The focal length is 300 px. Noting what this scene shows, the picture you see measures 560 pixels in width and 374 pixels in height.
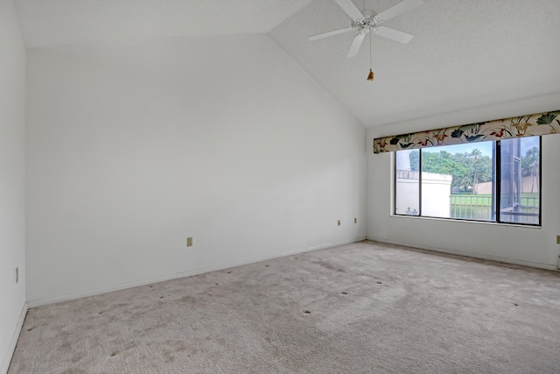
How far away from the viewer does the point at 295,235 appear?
4.60 metres

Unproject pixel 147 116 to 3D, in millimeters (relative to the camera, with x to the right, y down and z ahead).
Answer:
(-1409, -744, 3213)

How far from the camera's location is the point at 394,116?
5113mm

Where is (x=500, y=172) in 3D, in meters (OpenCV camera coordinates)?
(3.13, -0.21, 4.28)

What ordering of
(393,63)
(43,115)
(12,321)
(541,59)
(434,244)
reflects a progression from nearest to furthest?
(12,321), (43,115), (541,59), (393,63), (434,244)

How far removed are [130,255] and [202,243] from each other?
80 centimetres

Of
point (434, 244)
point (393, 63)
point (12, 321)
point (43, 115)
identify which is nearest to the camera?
point (12, 321)

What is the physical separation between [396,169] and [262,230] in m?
2.79

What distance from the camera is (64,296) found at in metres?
2.74

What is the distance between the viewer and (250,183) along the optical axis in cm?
409

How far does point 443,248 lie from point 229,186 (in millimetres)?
3431

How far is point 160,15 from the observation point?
279 centimetres

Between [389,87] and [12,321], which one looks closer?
[12,321]

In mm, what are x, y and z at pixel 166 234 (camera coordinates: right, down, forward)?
(-1255, 523, 3350)

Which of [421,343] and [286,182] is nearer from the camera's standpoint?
[421,343]

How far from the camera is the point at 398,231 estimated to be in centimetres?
527

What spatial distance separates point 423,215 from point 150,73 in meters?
4.58

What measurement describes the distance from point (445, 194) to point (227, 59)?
3.99m

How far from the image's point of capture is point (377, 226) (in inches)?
220

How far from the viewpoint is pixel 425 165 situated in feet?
16.9

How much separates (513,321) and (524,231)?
2.17m

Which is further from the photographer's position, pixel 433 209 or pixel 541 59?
pixel 433 209

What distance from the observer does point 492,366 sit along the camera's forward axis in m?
1.74
